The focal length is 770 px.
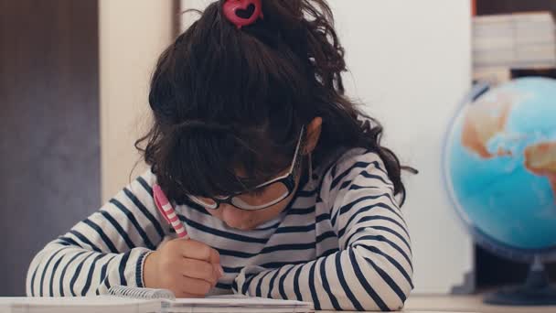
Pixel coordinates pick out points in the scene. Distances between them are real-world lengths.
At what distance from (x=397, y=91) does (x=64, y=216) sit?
1069 millimetres

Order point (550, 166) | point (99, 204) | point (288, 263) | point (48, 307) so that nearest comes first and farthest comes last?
point (48, 307)
point (288, 263)
point (99, 204)
point (550, 166)

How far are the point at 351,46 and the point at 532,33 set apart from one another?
551 millimetres

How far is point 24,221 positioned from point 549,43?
160 cm

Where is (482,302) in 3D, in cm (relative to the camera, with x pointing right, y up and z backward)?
(54, -39, -203)

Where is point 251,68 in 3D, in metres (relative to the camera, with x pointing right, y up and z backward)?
(-0.02, 0.08, -0.68)

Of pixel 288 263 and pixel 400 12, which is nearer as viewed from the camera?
pixel 288 263

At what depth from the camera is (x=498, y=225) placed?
206 cm

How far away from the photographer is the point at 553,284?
96.8 inches

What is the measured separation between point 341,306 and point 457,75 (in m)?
1.74

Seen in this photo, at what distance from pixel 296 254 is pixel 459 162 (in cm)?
134

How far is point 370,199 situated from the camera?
0.75 m

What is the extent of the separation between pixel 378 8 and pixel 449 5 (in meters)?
0.21

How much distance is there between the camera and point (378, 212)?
0.73 m

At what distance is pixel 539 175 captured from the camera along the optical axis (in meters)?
1.99

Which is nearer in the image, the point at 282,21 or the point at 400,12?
the point at 282,21

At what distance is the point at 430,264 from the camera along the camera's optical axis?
2.27 m

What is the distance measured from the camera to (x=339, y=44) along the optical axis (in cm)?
89

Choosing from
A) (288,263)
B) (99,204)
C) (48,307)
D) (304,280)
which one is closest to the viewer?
(48,307)

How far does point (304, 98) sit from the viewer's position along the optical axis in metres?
0.73

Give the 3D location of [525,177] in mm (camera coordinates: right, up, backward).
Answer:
(642, -53, -1993)

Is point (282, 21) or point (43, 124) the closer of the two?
point (282, 21)

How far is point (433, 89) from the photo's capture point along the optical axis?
2.28m
